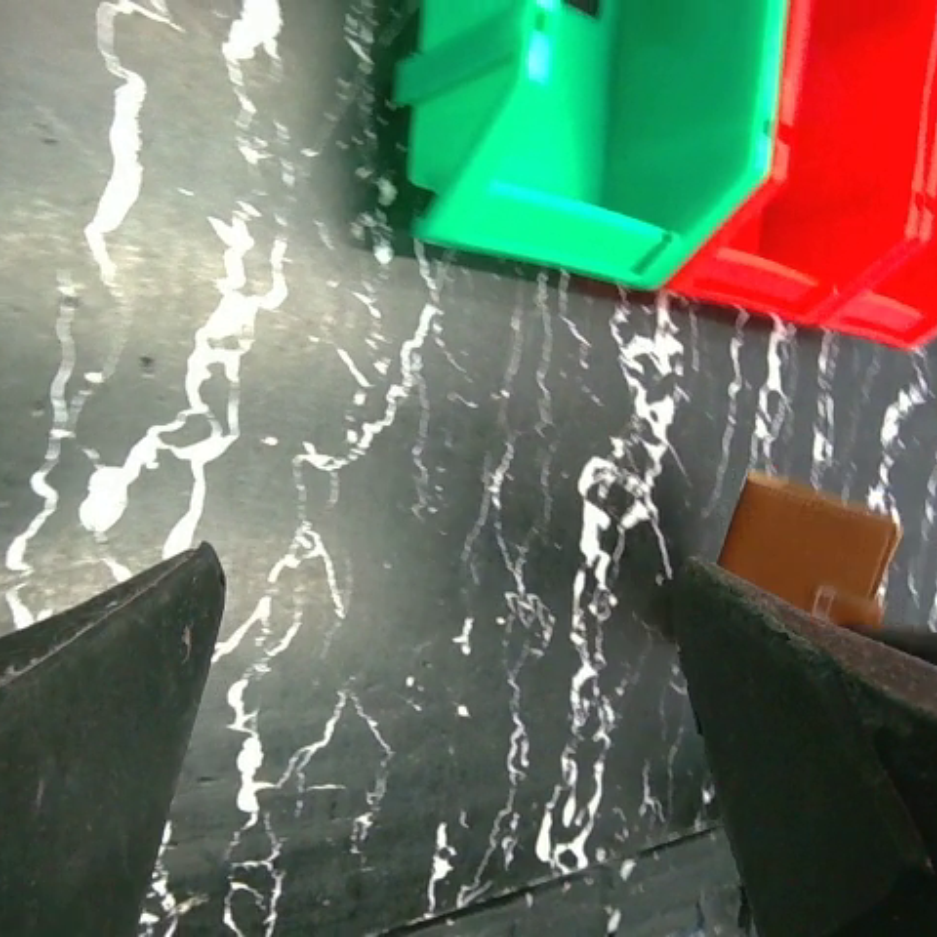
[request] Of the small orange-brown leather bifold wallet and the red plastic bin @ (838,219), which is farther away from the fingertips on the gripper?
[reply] the red plastic bin
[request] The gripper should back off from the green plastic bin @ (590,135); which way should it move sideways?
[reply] left
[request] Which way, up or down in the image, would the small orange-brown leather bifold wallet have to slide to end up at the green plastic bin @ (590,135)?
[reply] up
